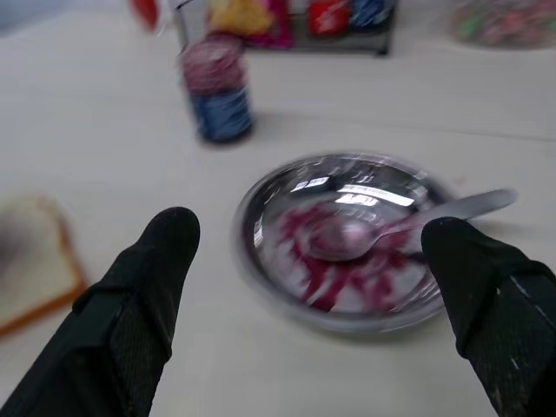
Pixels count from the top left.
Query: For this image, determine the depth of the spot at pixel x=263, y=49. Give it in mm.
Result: 496 mm
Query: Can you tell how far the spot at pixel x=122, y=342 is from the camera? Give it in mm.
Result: 60 mm
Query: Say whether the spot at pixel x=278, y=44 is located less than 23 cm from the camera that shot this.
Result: No
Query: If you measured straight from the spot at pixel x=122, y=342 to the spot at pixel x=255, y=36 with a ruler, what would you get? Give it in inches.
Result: 20.2 in
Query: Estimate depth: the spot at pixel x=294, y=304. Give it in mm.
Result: 178 mm
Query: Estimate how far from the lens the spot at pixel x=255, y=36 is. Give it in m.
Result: 0.493 m
